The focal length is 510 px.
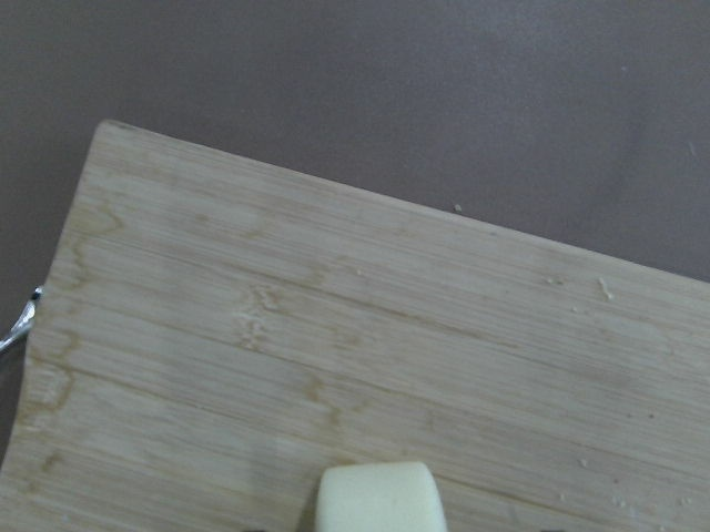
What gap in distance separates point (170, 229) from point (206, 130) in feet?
0.15

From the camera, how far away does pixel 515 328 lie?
0.17 meters

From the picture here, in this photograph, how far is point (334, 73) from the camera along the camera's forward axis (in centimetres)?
20.2

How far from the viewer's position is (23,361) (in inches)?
7.27

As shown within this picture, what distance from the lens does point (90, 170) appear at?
17.9 cm

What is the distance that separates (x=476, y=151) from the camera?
198 millimetres

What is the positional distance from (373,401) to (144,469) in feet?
0.26

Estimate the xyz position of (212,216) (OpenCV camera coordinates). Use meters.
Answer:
(-0.050, -0.016, 0.177)

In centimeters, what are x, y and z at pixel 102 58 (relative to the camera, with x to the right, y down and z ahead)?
(-10.1, -8.2, 20.3)

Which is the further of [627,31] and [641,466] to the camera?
[627,31]

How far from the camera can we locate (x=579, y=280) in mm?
175

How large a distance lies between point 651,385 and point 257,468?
13.4 centimetres

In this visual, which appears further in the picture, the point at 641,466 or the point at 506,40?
the point at 506,40

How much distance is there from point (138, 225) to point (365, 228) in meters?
0.08

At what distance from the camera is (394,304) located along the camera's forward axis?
17.4 cm

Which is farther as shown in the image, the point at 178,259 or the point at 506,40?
the point at 506,40

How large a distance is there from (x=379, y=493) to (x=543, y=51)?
174 mm

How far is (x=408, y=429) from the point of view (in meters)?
0.17

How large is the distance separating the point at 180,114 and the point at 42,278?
8.1cm

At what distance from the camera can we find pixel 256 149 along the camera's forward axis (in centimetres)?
19.8

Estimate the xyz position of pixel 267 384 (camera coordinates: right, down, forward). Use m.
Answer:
(-0.029, 0.040, 0.171)
